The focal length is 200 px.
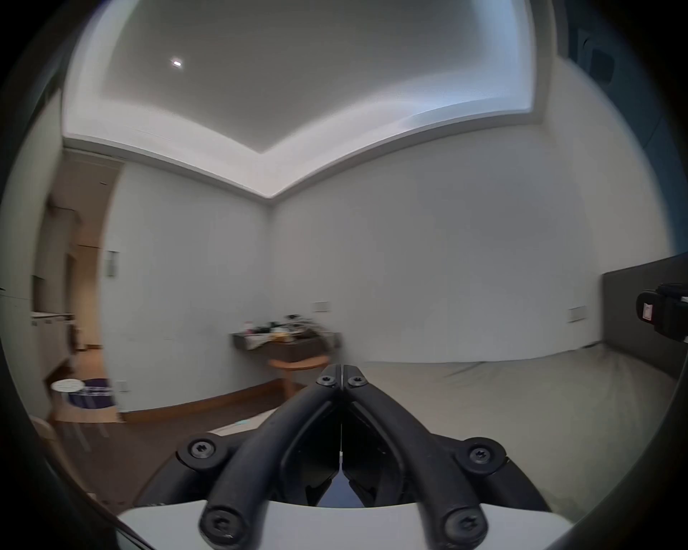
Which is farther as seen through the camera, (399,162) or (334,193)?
(334,193)

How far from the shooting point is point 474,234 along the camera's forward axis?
4.191 feet

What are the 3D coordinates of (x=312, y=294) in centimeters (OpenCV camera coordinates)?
(-32.5, 18.7, 205.1)

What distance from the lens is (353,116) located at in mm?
1617

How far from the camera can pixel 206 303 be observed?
1.727 metres

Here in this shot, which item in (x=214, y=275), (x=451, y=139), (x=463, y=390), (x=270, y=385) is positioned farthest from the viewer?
(x=270, y=385)

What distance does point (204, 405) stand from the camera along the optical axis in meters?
1.434

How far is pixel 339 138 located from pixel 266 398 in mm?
2957

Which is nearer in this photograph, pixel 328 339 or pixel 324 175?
pixel 328 339

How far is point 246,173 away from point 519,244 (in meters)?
2.914

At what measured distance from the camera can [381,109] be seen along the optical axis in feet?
4.975

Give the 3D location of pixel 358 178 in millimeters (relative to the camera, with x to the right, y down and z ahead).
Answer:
(136, -963, 1861)

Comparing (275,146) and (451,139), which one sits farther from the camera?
(275,146)

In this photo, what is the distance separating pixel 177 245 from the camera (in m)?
1.515

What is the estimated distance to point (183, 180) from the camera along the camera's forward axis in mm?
1551

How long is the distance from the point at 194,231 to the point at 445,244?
2.297 meters

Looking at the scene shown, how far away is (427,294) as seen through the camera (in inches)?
56.87

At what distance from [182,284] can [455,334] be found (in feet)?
7.754

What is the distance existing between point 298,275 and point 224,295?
83.1 centimetres

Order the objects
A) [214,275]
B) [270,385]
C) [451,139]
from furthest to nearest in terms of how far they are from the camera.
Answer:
[270,385] > [214,275] > [451,139]

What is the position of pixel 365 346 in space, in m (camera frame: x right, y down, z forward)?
(0.185, 0.612, 1.691)

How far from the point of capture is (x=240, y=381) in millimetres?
1857

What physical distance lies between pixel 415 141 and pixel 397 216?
761mm
